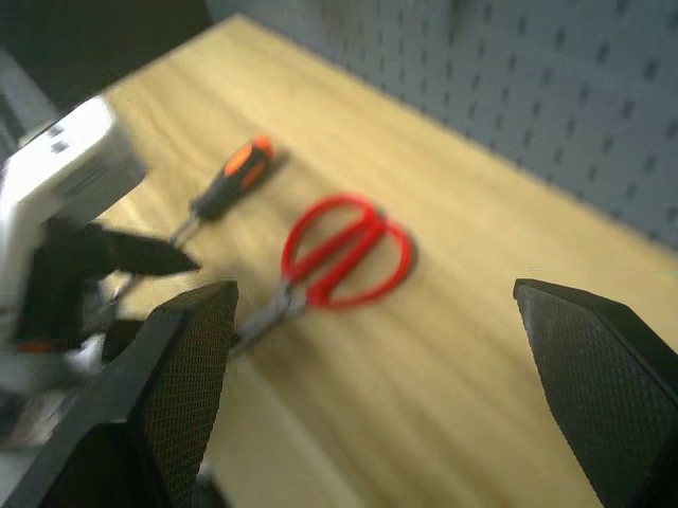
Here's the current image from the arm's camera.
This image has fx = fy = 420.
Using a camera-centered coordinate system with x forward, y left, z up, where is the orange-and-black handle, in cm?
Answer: (36.3, 7.3, 7.7)
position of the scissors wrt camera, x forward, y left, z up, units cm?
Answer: (32.3, -2.4, 1.5)
